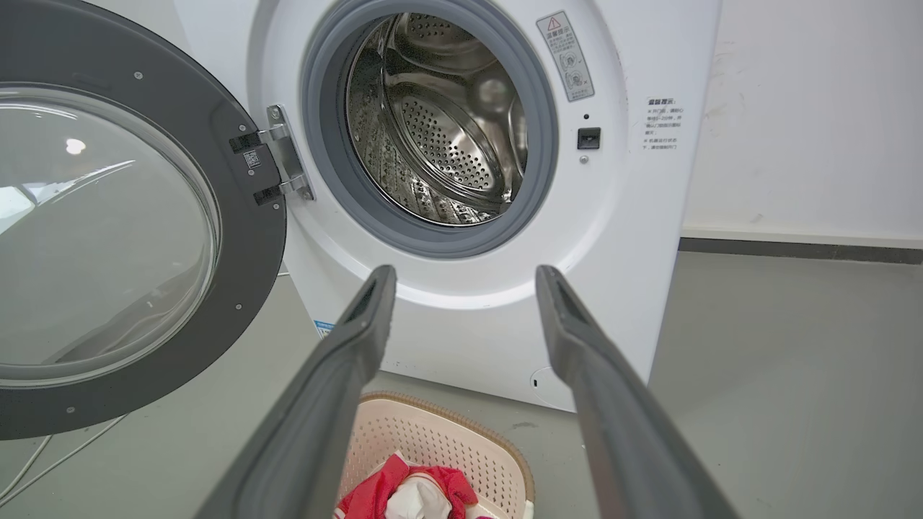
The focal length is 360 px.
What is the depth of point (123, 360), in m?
0.417
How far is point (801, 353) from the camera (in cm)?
66.2
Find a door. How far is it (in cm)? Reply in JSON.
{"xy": [245, 238], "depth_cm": 48.4}
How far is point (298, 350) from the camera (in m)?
0.864
